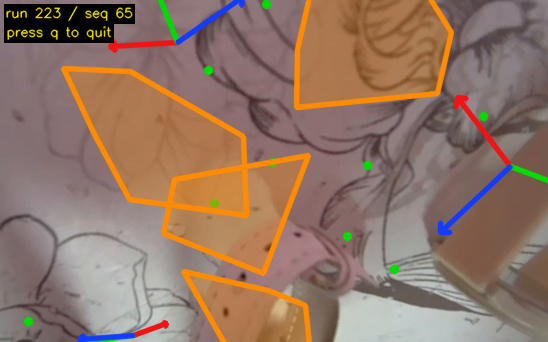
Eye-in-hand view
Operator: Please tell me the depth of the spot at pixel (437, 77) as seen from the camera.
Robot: About 8.4 cm
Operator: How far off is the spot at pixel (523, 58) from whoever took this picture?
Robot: About 9.1 cm
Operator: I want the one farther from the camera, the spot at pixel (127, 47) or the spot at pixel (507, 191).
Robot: The spot at pixel (507, 191)
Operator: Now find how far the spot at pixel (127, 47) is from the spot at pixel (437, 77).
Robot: About 6.6 cm
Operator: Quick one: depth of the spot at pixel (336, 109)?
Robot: About 7.7 cm
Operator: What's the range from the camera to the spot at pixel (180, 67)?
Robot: About 5.9 cm
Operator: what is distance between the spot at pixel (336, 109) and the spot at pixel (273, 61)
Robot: About 1.8 cm
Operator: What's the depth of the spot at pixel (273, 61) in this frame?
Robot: About 6.6 cm
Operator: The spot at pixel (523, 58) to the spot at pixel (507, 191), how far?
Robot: About 2.9 cm
